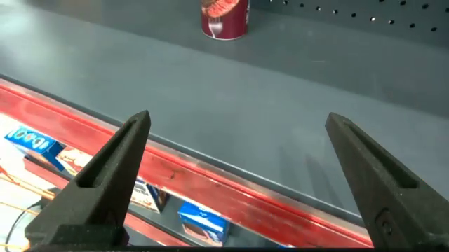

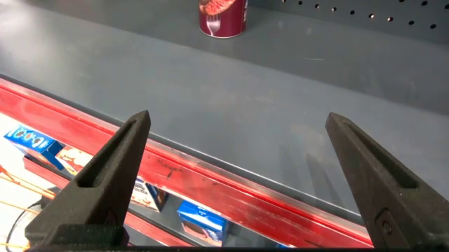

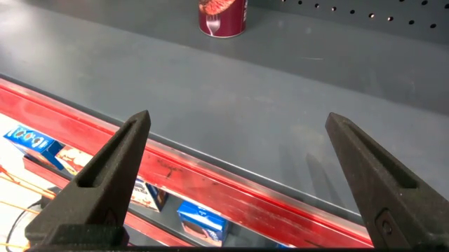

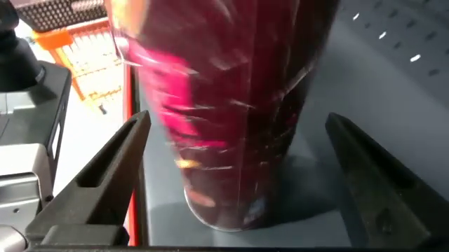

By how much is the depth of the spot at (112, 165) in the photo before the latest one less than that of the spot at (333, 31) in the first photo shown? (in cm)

18.6 centimeters

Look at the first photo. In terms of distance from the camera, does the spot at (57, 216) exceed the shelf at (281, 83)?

No

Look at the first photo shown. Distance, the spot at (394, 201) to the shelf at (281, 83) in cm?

Approx. 15.9 centimeters

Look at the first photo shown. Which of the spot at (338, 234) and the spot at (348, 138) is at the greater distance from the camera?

The spot at (338, 234)

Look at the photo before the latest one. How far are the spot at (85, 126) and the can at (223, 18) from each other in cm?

Approx. 18.4 centimeters

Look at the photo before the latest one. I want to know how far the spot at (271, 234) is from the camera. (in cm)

Approx. 16.5 centimeters

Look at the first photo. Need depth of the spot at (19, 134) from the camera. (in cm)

Approx. 61.7 centimeters

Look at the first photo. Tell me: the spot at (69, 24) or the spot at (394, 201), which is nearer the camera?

The spot at (394, 201)

